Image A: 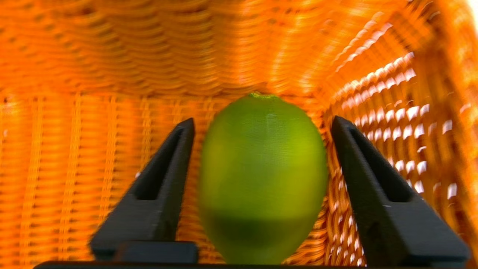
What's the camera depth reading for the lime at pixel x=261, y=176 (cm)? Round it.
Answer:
10
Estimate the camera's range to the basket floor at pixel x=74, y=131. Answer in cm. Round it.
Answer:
16
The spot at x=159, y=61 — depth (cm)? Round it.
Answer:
13
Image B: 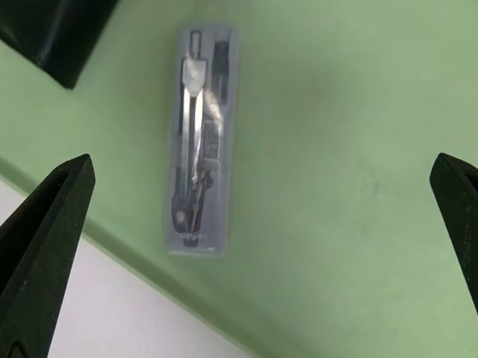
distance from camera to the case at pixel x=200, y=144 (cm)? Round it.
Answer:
25
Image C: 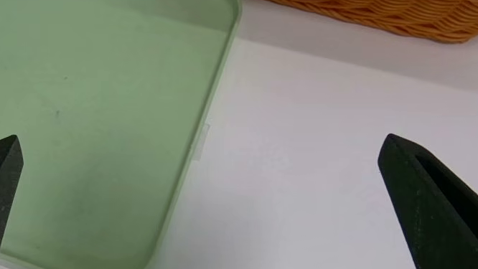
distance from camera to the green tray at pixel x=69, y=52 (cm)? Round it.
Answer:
37
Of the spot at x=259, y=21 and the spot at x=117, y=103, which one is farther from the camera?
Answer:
spot at x=259, y=21
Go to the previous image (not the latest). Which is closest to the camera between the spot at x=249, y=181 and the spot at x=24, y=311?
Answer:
spot at x=24, y=311
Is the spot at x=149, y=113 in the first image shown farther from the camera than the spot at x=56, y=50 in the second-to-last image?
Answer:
no
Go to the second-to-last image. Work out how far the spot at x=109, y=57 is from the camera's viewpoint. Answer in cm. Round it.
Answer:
26
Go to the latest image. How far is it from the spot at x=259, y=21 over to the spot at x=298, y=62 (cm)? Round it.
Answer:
5
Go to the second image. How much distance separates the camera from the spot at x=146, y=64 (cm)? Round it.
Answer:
26
